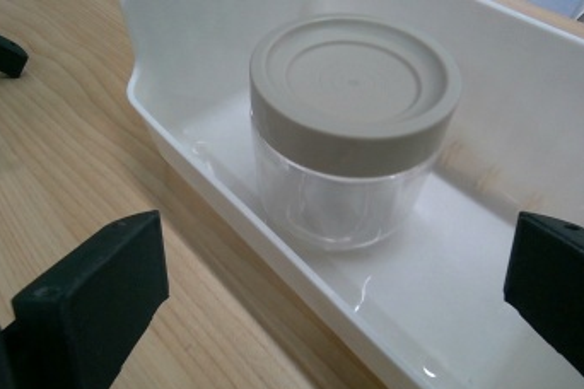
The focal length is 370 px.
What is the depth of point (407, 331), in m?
0.169
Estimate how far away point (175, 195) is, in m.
0.213
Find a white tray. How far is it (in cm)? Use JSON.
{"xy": [554, 150], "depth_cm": 18.0}
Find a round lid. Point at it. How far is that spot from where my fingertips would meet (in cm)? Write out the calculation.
Where the fingertips would meet: at (330, 226), depth ≈ 11.2 cm
Round lid: at (356, 81), depth ≈ 14.5 cm
Forward = object depth - fingertip depth = 14.5 - 11.2 = 3.3 cm
Right of the fingertips ≈ 1.2 cm
Down from the fingertips ≈ -5.5 cm
Total distance = sqrt(forward^2 + right^2 + down^2) = sqrt(3.3^2 + 1.2^2 + (-5.5)^2) = 6.5 cm
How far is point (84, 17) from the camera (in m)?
0.330
